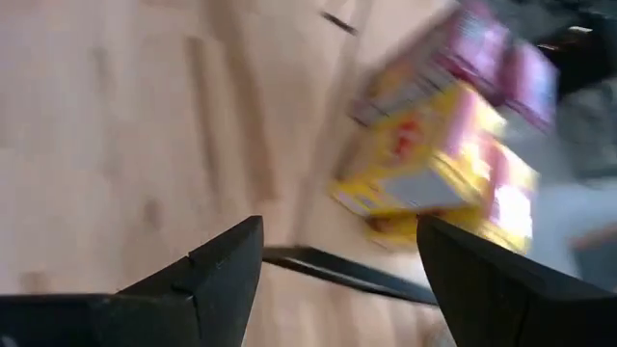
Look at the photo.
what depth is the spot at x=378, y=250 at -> 29.9 cm
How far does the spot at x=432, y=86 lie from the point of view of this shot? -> 23.6 cm
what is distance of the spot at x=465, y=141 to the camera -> 19.1 cm
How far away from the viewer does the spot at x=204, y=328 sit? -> 6.2 cm
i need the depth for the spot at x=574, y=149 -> 255.5 cm
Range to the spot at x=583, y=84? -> 224.6 cm
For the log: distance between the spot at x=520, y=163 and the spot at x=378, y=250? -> 14.2 cm
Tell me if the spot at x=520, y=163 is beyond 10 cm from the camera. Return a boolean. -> true
